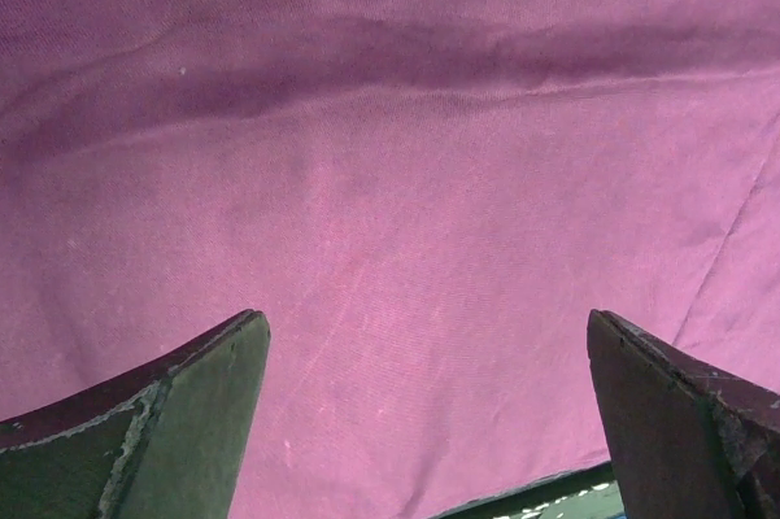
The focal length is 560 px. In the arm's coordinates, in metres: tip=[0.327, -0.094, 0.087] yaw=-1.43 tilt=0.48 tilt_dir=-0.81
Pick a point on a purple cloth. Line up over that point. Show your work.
Purple cloth: at (421, 138)
Spot straight below the gripper: (352, 199)
Gap right in the image ≈ 0.026 m
Gap up in the image ≈ 0.020 m
Image right, in the arm's axes = (cos(yaw), sin(yaw)) = (cos(-1.43), sin(-1.43)) = (0.140, -0.990)
Image up, in the arm's axes = (-sin(yaw), cos(yaw)) = (0.990, 0.140)
Move = gap right · image right + gap up · image up = 0.026 · (0.140, -0.990) + 0.020 · (0.990, 0.140) = (0.023, -0.023) m
Goal = tip + move = (0.327, -0.094) + (0.023, -0.023) = (0.350, -0.117) m
Distance to move = √(0.023² + (-0.023)²) = 0.033 m
Already lined up (within 0.02 m)? 0.033 ≥ 0.02, so no
